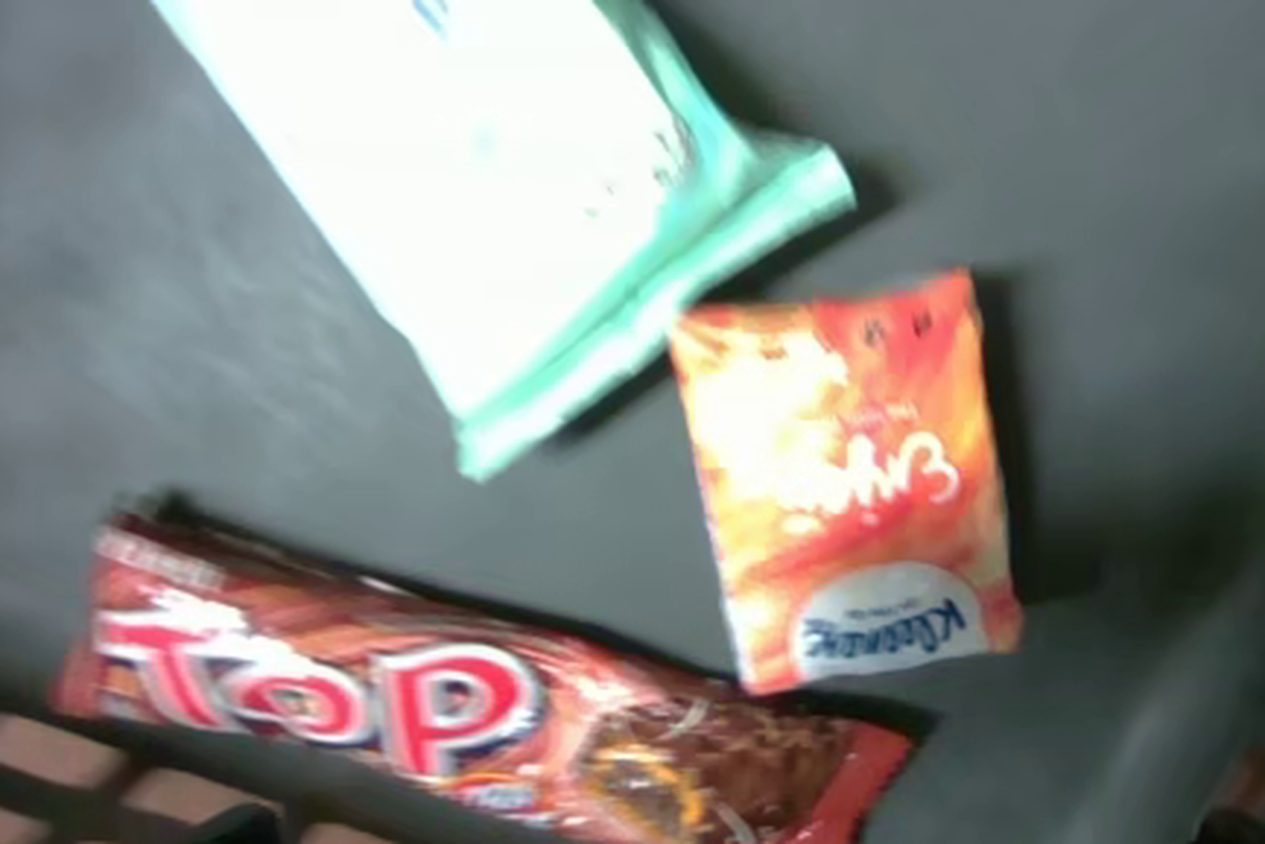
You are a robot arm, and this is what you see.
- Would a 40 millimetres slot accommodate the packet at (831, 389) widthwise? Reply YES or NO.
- NO.
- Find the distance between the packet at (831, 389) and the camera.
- 167 millimetres or so.
